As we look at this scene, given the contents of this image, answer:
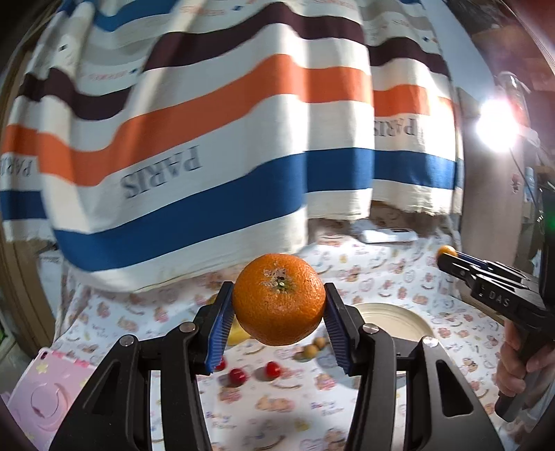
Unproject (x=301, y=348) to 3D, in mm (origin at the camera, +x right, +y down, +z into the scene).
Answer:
(41, 192, 310)

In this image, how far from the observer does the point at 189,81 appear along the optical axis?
0.237 meters

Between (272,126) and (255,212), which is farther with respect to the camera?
(255,212)

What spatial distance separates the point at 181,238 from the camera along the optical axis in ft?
0.899

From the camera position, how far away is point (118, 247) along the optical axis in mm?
253

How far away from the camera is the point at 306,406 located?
20.0cm

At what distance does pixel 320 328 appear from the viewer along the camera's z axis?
363 millimetres

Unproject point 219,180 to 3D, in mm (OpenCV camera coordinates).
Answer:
(-75, -68, 267)

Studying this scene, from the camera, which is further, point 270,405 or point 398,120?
point 398,120

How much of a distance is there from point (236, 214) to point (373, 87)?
0.404 meters

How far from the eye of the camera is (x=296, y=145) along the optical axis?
23.2 centimetres

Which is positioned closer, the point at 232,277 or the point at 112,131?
the point at 112,131

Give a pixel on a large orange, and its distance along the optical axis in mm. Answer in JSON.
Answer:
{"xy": [279, 299], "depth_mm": 93}

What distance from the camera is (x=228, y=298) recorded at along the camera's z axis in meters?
0.101

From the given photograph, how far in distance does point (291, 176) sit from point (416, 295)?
442 millimetres

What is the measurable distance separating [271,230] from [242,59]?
0.244m

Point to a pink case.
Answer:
[45,398]

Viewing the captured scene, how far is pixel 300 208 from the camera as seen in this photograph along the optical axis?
9.75 inches

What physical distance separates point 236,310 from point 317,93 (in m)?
0.317
